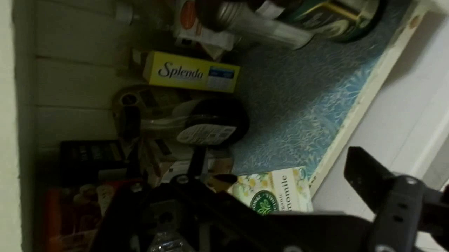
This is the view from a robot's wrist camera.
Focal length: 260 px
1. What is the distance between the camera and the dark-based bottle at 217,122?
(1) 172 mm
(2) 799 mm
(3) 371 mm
3
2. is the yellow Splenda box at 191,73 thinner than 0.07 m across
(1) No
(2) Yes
2
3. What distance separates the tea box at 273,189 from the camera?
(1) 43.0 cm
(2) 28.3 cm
2
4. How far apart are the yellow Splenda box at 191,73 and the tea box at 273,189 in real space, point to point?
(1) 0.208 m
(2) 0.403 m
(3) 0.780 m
1
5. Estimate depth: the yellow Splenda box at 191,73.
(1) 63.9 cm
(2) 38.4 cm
2
